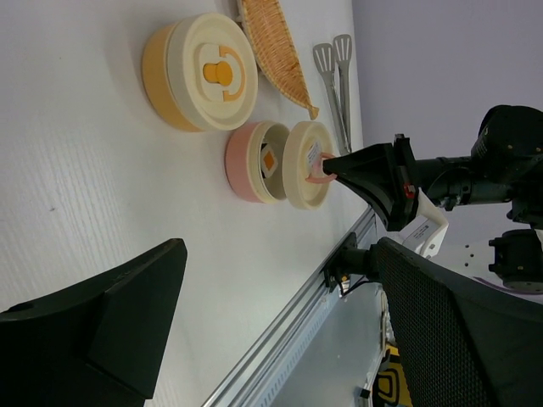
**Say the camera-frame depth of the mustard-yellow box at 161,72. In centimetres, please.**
31.1 centimetres

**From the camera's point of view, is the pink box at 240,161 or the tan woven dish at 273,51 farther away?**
the tan woven dish

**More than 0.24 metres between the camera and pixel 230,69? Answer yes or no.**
yes

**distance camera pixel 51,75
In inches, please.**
10.3 inches

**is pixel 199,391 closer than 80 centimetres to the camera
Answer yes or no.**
yes

